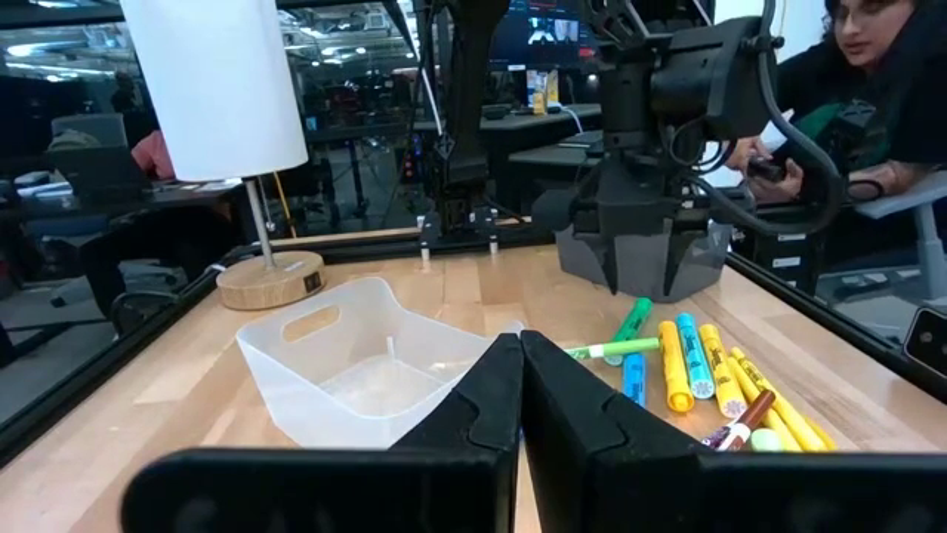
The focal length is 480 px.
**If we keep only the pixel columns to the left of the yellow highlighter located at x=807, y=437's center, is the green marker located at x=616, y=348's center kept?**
yes

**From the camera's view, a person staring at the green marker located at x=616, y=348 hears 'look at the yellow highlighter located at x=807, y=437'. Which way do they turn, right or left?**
right

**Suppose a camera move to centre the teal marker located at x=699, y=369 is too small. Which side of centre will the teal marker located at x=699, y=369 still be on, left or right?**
right

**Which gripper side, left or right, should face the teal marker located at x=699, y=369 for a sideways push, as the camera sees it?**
right

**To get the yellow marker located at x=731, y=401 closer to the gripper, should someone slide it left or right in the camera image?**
left

